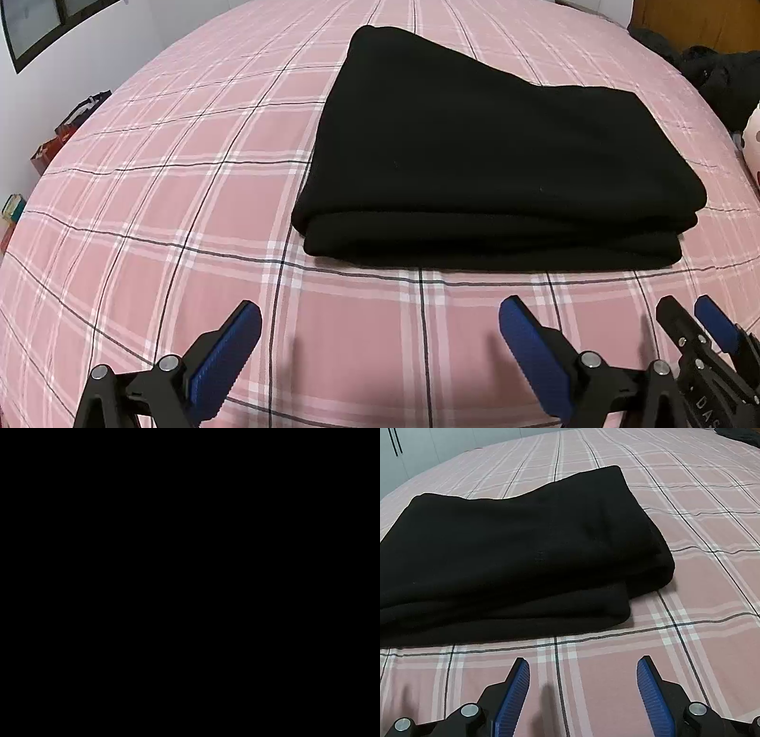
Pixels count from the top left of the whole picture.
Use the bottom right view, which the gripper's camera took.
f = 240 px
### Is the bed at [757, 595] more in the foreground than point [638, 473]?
yes

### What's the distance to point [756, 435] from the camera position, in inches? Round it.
27 in

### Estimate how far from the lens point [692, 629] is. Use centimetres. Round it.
15 cm

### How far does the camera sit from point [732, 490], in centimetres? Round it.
31 cm

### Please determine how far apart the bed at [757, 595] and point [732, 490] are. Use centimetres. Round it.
25 cm

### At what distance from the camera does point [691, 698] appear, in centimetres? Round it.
11 cm

